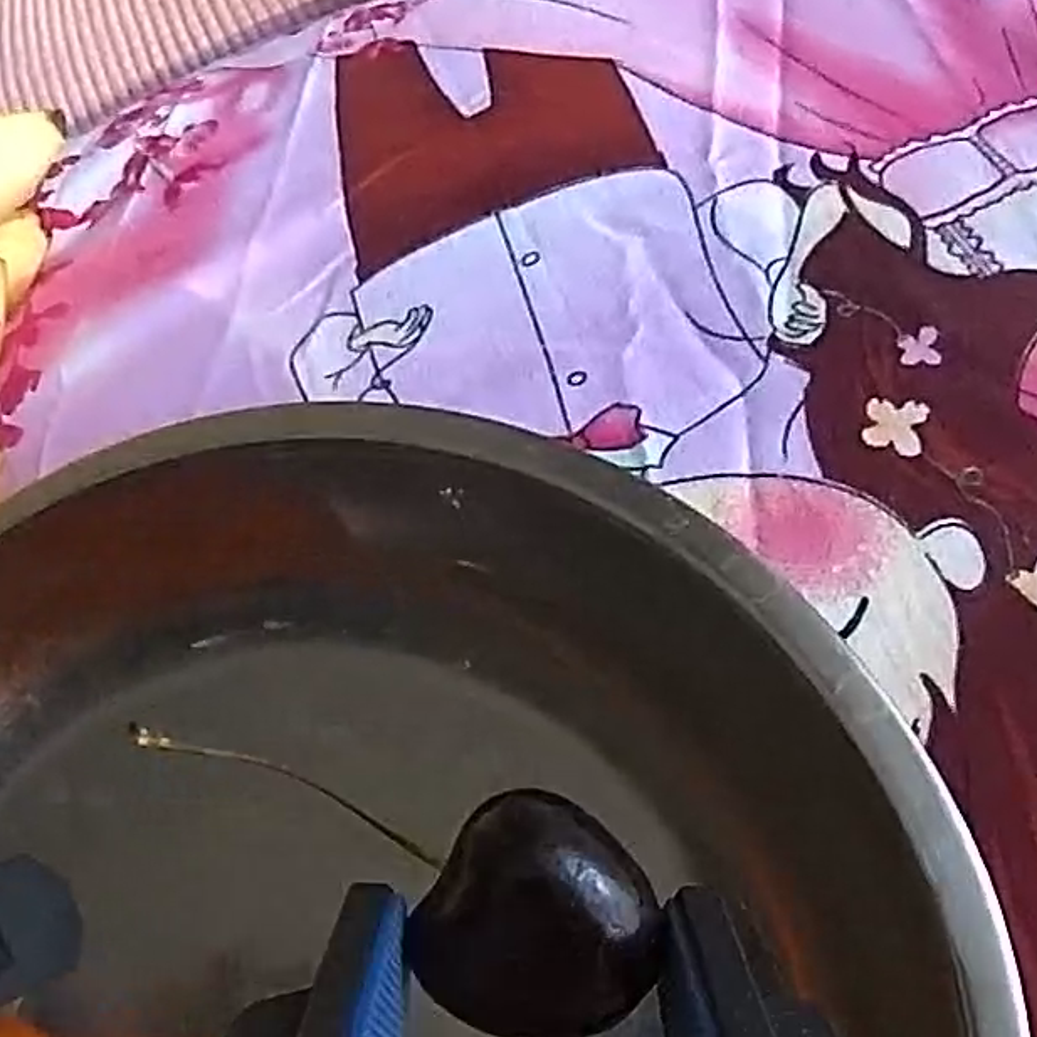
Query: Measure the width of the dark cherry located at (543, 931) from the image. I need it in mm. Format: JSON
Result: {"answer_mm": 27}
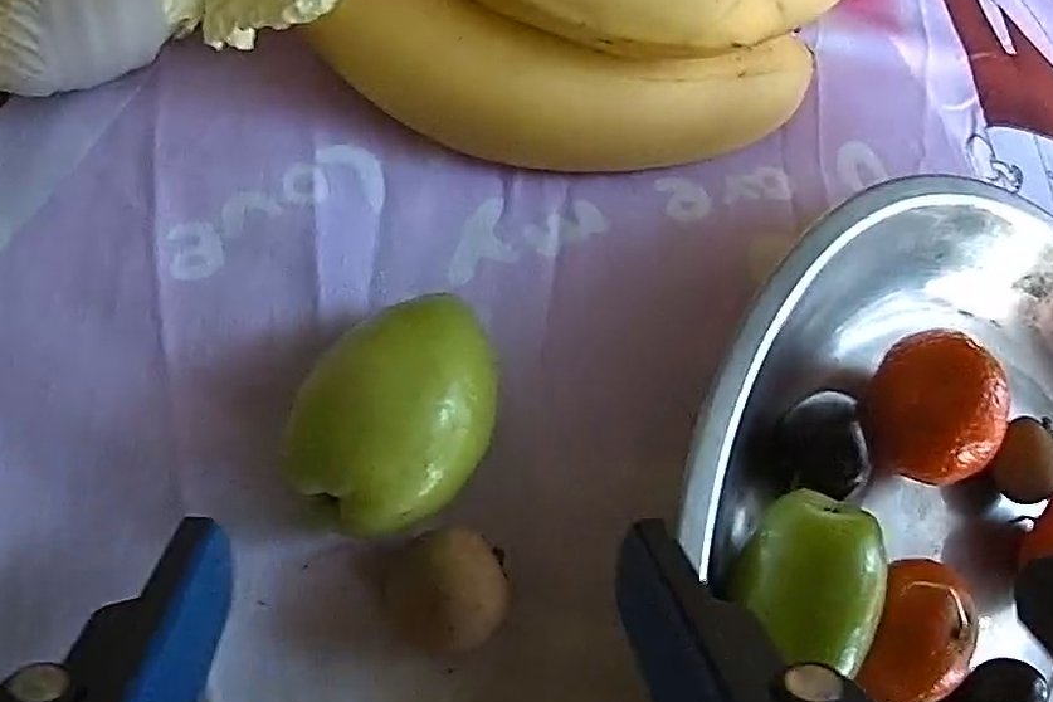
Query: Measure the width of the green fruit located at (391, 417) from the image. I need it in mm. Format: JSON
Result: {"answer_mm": 45}
